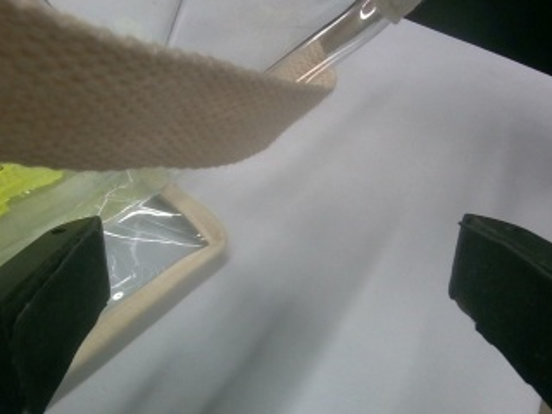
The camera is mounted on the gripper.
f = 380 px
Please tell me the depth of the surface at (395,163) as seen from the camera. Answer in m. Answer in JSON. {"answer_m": 0.282}
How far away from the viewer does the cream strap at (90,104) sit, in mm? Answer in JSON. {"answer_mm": 47}
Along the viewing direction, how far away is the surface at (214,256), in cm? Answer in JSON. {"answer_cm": 18.2}
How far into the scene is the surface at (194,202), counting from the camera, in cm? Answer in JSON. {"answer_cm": 19.0}
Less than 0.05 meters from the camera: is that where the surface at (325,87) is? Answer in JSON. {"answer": false}
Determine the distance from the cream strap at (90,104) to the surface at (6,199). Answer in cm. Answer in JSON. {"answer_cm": 14.3}
